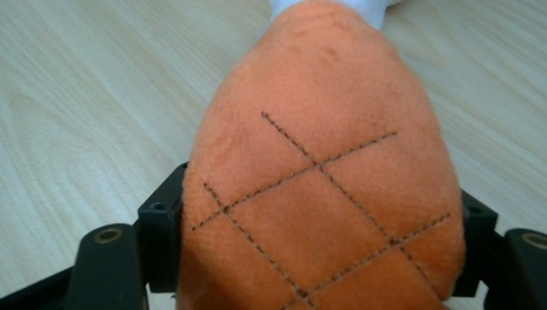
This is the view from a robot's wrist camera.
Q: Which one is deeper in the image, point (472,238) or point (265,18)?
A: point (265,18)
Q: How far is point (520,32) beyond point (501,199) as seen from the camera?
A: 2.6 centimetres
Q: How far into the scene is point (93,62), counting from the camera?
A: 15.0 centimetres
